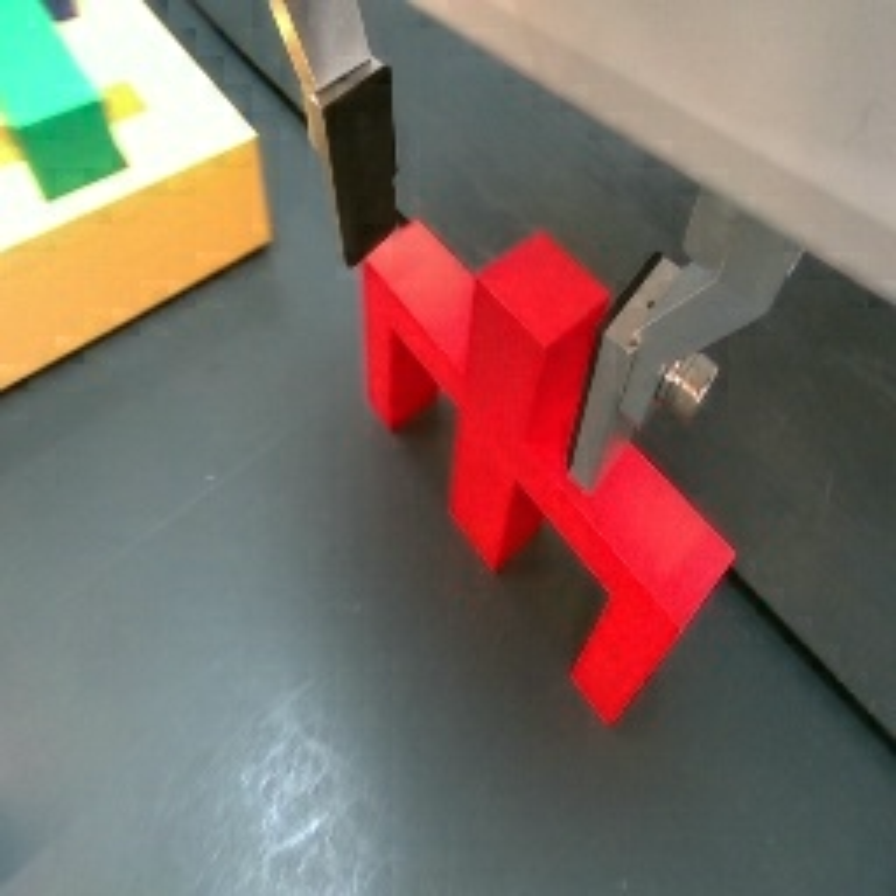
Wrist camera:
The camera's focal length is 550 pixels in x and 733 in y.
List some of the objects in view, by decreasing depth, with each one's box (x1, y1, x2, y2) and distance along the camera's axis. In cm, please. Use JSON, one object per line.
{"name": "yellow wooden box", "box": [0, 0, 270, 388], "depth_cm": 27.4}
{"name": "green block", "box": [0, 0, 126, 200], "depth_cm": 23.2}

